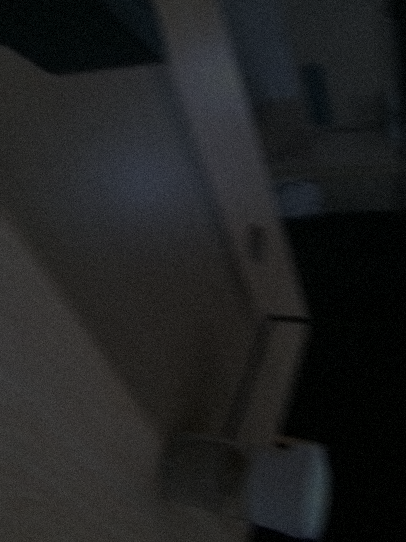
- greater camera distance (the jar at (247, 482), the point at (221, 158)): the point at (221, 158)
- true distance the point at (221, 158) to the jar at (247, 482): 375mm
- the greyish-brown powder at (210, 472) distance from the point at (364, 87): 1576mm
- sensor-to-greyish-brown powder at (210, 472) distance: 509mm
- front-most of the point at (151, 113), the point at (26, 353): the point at (26, 353)
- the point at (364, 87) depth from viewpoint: 1738mm
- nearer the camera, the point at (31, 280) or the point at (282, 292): the point at (31, 280)
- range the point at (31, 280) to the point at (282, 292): 575mm
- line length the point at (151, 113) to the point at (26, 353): 262mm
